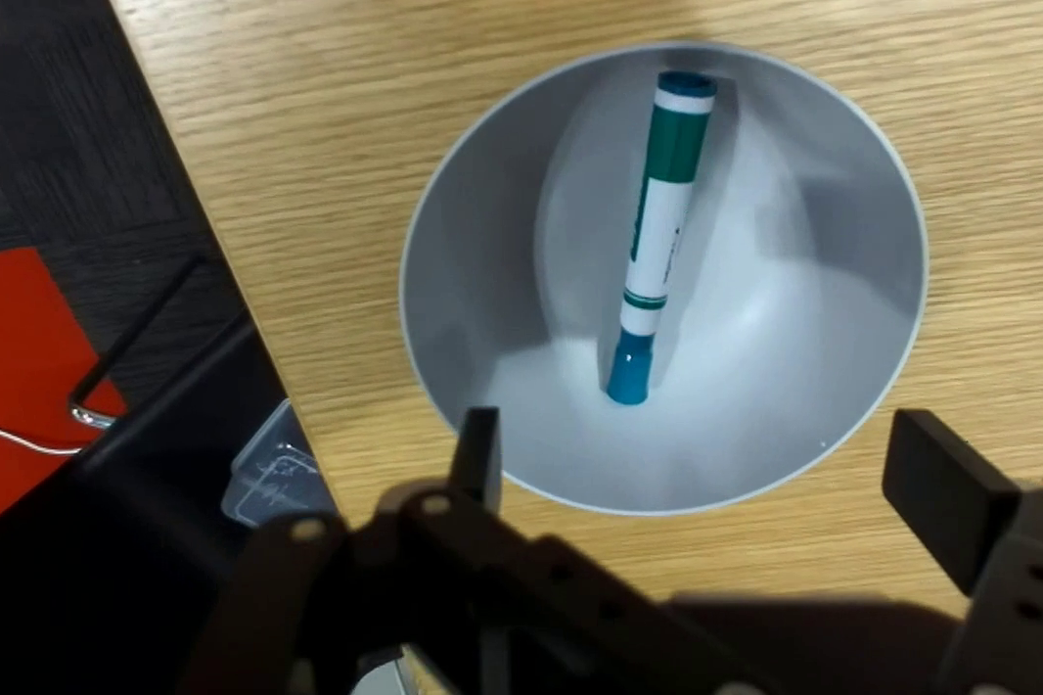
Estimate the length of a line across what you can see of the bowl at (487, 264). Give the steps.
Actual size: about 16.8 cm
Edge pixels: (401, 317), (925, 242)
Size in the image = sqrt((925 - 401)^2 + (317 - 242)^2) = 529 px
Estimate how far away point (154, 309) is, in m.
0.918
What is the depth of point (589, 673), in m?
0.078
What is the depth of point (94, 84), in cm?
95.8
